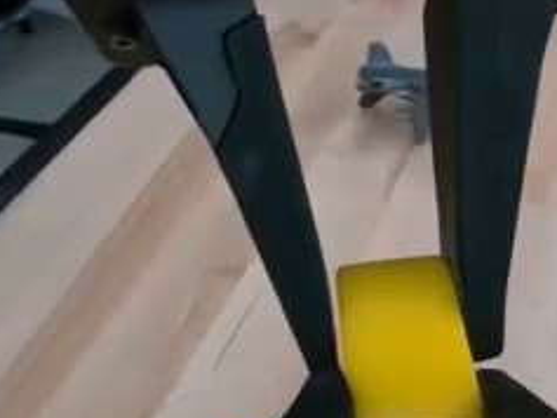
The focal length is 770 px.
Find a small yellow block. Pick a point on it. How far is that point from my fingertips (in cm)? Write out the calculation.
Where the fingertips would meet: at (426, 413), depth ≈ 10.9 cm
Small yellow block: at (407, 355), depth ≈ 10.3 cm
Forward = object depth − fingertip depth = 10.3 − 10.9 = -0.6 cm
Right of the fingertips ≈ -0.3 cm
Down from the fingertips ≈ -0.9 cm
Distance = √(forward² + right² + down²) = √((-0.6)² + (-0.3)² + (-0.9)²) = 1.1 cm
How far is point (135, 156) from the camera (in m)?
0.41
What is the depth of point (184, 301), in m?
0.33
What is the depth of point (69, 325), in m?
0.32
